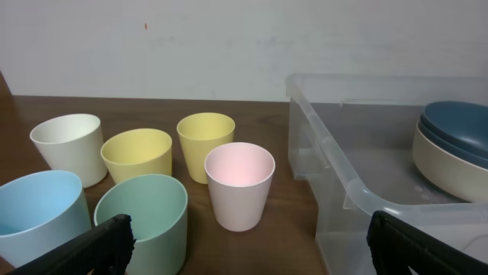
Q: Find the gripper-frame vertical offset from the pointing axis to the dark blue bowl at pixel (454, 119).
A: It's 50 millimeters down in the gripper's frame.
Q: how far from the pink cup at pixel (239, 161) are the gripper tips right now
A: 209 millimeters in a straight line.
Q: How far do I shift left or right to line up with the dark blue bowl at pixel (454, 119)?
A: That's 282 millimeters to the right.
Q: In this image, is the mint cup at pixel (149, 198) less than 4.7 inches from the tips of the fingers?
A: No
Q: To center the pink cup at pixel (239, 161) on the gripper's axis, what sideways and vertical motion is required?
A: Move 7 millimeters to the left and 87 millimeters down.
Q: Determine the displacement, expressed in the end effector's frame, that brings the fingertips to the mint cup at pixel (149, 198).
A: Using the gripper's own axes, the move from the fingertips to the mint cup at pixel (149, 198) is 97 millimeters to the left, 94 millimeters down and 129 millimeters forward.
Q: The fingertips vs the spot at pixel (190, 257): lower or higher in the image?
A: The fingertips are higher in the image.
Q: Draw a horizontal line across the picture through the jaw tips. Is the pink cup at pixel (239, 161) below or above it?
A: In the picture, the pink cup at pixel (239, 161) is above the jaw tips.
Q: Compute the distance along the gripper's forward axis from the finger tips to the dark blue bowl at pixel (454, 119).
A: That'd be 237 millimeters.
